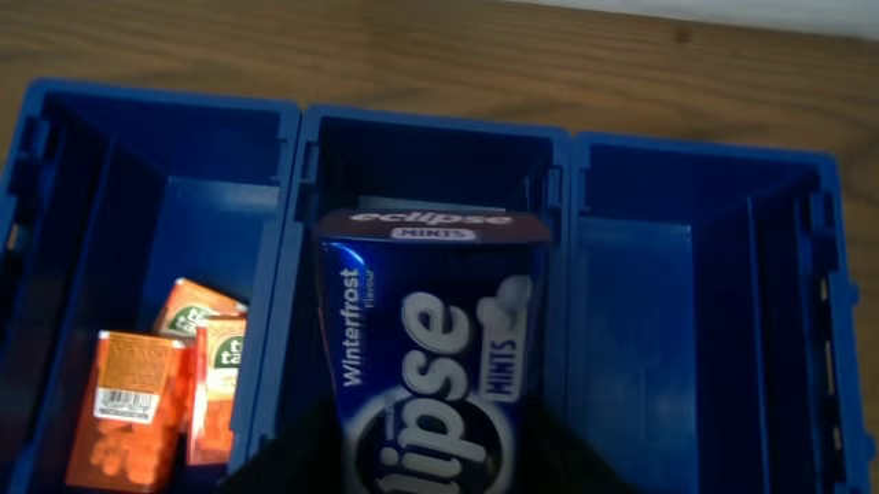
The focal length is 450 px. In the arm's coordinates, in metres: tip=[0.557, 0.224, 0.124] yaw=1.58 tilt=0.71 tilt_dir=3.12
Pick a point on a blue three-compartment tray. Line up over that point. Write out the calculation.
Blue three-compartment tray: pixel (169, 185)
Going straight down, the gripper lands at: (438, 389)
Gap right in the picture ~ -0.132 m
Gap up in the picture ~ 0.084 m
Picture right, in the arm's axes = (cos(yaw), sin(yaw)) = (cos(1.58), sin(1.58)) = (-0.009, 1.000)
Picture up, in the arm's axes = (-sin(yaw), cos(yaw)) = (-1.000, -0.009)
Move = gap right * picture right + gap up * picture up = -0.132 * (-0.009, 1.000) + 0.084 * (-1.000, -0.009) = (-0.083, -0.133) m
New position = tip + move = (0.557, 0.224) + (-0.083, -0.133) = (0.474, 0.091) m
Length of the move = sqrt((-0.083)**2 + (-0.133)**2) = 0.157 m
Lined up already (within 0.02 m)? 0.157 >= 0.02, so no
